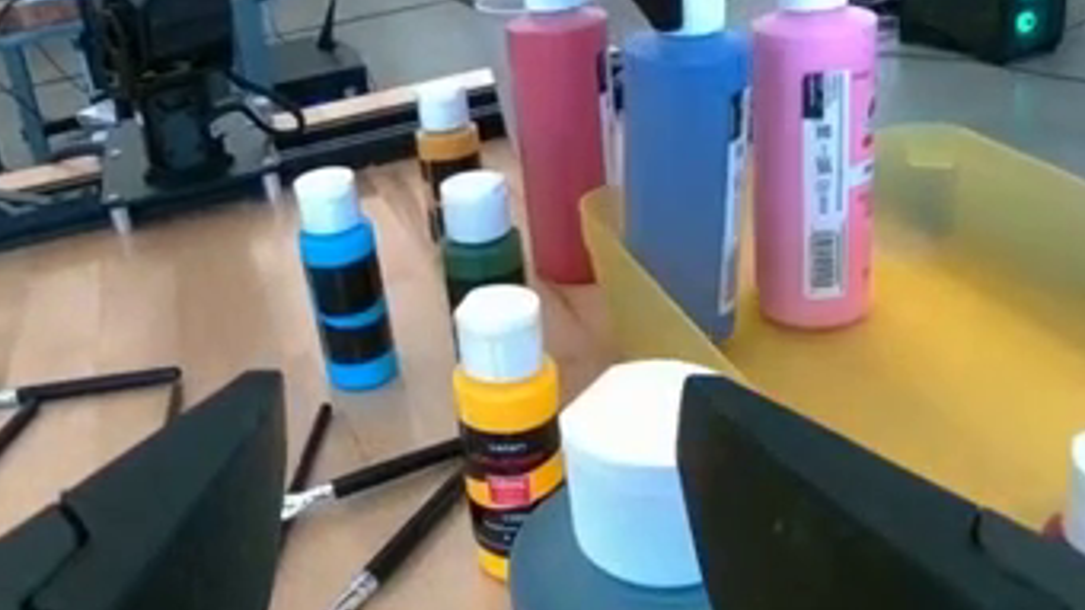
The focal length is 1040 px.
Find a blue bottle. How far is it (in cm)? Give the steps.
Position in the image: (681, 68)
Edges: (623, 153), (745, 153)
Span in the image = 745 - 623 = 122 px
Physical span: about 4.9 cm
Depth = focal length * physical span / span in the image = 1040 * 4.9 / 122 = 41.8 cm
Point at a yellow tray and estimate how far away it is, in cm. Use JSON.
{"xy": [1073, 314], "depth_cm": 42.7}
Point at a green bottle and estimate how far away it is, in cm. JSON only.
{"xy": [483, 244], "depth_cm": 42.1}
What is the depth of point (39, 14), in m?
1.848
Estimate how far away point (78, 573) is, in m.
0.065
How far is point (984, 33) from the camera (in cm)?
330.1
